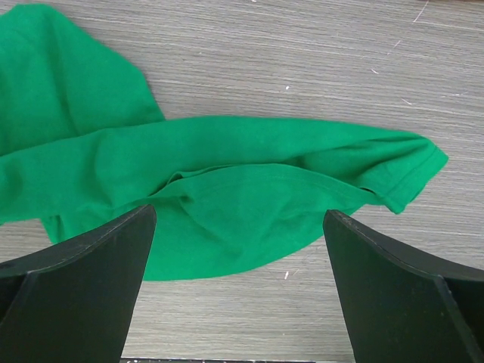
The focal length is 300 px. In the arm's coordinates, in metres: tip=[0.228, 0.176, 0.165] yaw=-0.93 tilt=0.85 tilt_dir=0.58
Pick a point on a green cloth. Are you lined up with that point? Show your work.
Green cloth: at (240, 189)
Spot straight below the gripper: (230, 196)
Gap right in the picture: about 0.010 m
Gap up in the picture: about 0.006 m
Picture right, in the arm's axes = (cos(yaw), sin(yaw)) = (cos(-0.93), sin(-0.93)) = (0.598, -0.802)
Picture up, in the arm's axes = (-sin(yaw), cos(yaw)) = (0.802, 0.598)
Move = gap right * picture right + gap up * picture up = 0.010 * (0.598, -0.802) + 0.006 * (0.802, 0.598) = (0.011, -0.004) m
New position = tip + move = (0.228, 0.176) + (0.011, -0.004) = (0.239, 0.172) m
Distance to move = sqrt(0.011^2 + (-0.004)^2) = 0.012 m
Lined up (within 0.02 m)? 0.012 < 0.02, so yes
